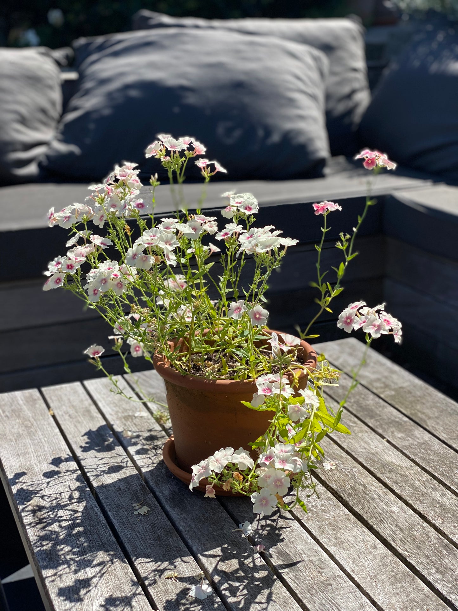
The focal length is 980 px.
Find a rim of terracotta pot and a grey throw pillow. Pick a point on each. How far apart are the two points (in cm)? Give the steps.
Rim of terracotta pot: pixel (221, 384), depth ≈ 114.0 cm
Grey throw pillow: pixel (195, 101), depth ≈ 225.2 cm
Difference in the image plane ≈ 56.5 cm
Depth difference = 225.2 - 114.0 = 111.2 cm
Total distance = sqrt(difference in the image plane^2 + depth difference^2) = sqrt(56.5^2 + 111.2^2) = 124.7 cm
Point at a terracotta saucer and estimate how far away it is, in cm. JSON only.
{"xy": [184, 474], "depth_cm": 120.8}
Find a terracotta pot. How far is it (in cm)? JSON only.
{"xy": [215, 410], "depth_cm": 116.4}
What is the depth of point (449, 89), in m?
2.29
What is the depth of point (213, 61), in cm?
232.9
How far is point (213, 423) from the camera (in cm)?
117.4
